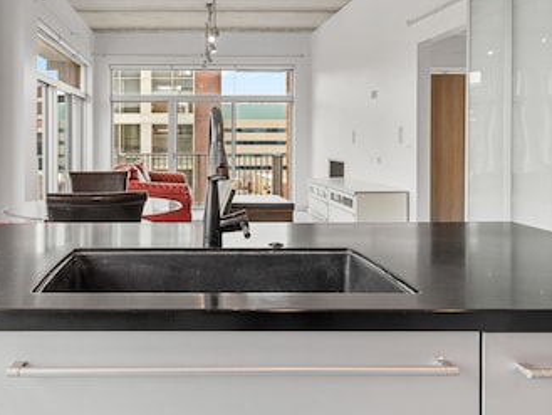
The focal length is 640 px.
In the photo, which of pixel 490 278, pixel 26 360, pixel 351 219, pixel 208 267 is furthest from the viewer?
pixel 351 219

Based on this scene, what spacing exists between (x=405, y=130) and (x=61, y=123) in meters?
4.58

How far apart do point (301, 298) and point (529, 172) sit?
3076mm

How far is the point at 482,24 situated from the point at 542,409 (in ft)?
12.3

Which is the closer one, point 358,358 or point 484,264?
point 358,358

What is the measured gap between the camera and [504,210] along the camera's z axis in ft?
13.6

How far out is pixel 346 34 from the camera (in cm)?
786

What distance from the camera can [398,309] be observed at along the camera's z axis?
3.44 ft

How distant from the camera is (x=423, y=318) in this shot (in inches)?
41.5

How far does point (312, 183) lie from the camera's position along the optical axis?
8.21m

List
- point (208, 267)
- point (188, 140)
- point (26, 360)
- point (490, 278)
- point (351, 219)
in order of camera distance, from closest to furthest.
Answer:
1. point (26, 360)
2. point (490, 278)
3. point (208, 267)
4. point (351, 219)
5. point (188, 140)

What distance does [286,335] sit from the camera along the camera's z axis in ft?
3.40

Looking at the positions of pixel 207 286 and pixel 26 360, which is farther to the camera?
pixel 207 286

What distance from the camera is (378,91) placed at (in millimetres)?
6652

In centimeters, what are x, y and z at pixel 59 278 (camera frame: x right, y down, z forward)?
(-48, 16, 138)

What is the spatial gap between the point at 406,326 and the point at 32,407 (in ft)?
1.99

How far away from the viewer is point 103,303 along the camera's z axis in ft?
3.39

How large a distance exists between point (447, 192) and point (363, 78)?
5.03 ft

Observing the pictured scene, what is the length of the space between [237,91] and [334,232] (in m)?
8.39

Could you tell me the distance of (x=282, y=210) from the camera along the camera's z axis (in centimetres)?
664

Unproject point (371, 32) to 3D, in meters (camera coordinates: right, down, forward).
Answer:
(1.01, -1.87, 6.84)

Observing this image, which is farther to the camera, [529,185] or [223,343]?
[529,185]

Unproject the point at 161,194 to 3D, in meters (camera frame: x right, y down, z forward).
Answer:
(-1.19, -0.14, 6.52)
